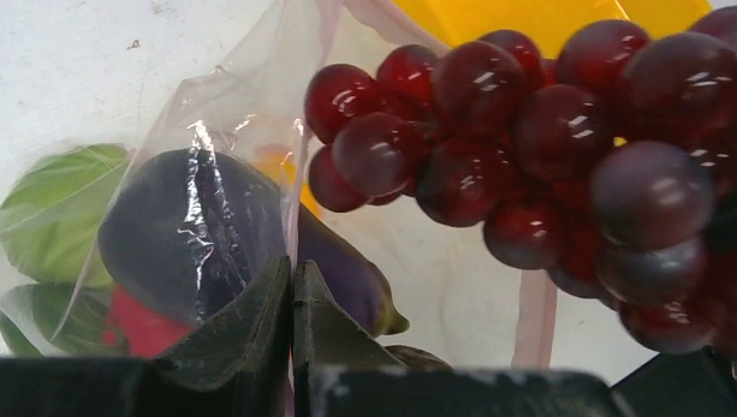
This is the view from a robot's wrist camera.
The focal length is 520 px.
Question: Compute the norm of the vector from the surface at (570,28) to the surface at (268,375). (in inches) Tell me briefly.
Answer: Around 20.4 inches, point to point.

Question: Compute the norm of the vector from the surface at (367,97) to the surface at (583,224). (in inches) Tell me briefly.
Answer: Around 2.3 inches, point to point.

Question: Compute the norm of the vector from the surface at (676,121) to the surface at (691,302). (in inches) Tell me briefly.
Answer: Around 1.6 inches, point to point.

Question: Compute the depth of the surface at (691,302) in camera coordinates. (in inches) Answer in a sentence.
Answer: The depth is 4.6 inches.

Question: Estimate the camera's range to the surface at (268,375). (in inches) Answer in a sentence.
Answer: The depth is 3.2 inches.

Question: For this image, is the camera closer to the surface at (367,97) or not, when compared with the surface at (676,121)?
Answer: No.

